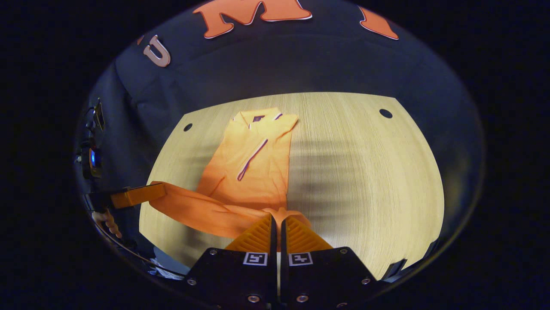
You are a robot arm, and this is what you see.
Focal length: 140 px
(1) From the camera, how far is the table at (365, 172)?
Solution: Approximately 27.5cm.
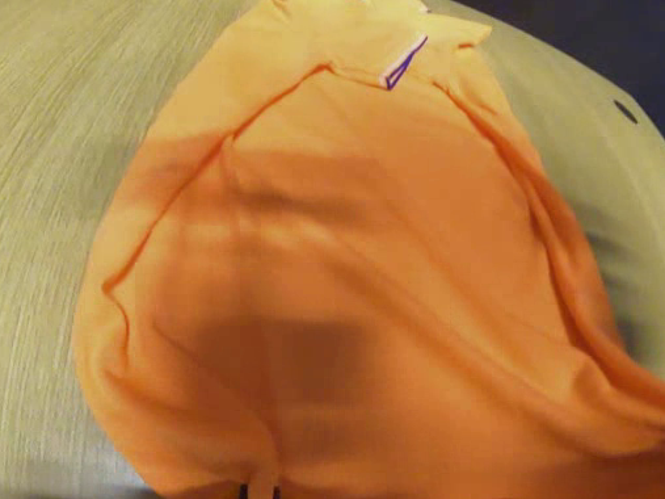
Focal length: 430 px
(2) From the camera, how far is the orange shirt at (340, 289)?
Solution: Approximately 18.9cm.
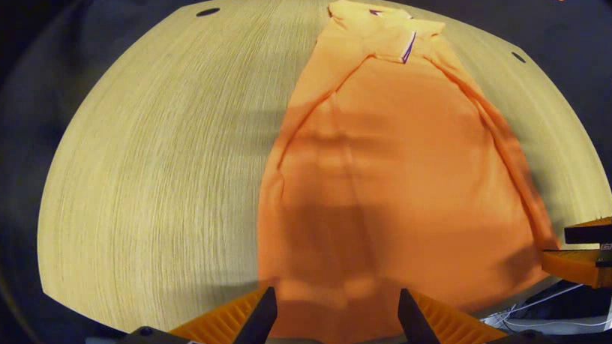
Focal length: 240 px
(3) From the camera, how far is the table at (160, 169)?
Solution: Approximately 21.5cm.
